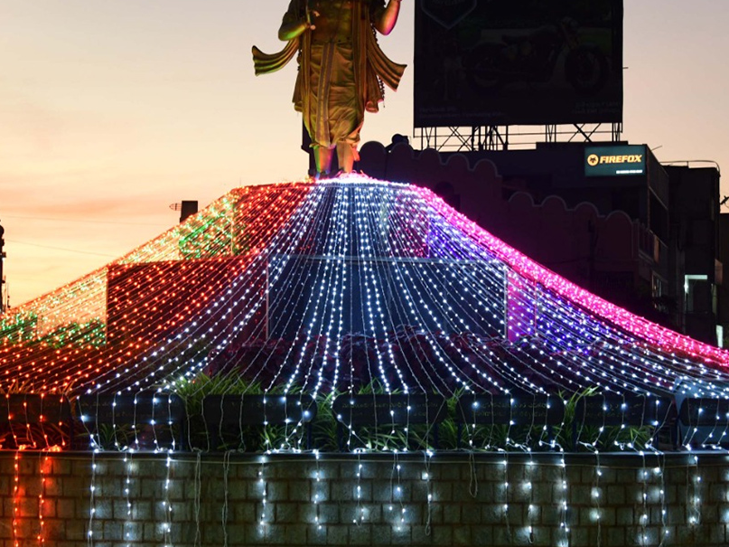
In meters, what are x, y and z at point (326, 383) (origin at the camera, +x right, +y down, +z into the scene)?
(-0.42, 1.22, 15.07)

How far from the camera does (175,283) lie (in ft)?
58.8

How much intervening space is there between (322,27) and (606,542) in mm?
9125

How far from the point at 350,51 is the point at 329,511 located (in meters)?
8.41

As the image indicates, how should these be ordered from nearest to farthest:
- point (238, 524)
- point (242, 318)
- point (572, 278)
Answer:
point (238, 524) → point (242, 318) → point (572, 278)

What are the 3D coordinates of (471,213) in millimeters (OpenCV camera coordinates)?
(3610, -2006, 45956)

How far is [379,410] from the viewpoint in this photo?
519 inches

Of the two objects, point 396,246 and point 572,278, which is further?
point 572,278

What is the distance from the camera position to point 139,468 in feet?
43.4

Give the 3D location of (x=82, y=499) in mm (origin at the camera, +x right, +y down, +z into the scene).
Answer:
(-2743, 2199, 13197)

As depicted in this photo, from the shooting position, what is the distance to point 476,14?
5141 cm

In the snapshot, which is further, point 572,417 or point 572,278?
point 572,278

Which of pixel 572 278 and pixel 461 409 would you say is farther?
pixel 572 278

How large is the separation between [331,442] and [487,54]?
39.5m

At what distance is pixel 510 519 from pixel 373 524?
1315 mm

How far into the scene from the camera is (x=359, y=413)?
13192 mm

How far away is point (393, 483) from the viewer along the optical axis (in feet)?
42.9

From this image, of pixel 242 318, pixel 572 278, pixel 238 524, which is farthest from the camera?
pixel 572 278

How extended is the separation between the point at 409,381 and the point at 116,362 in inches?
133

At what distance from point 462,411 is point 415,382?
2005mm

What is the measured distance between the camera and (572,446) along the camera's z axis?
13663 mm

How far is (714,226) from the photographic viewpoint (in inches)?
2574

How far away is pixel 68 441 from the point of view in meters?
13.6
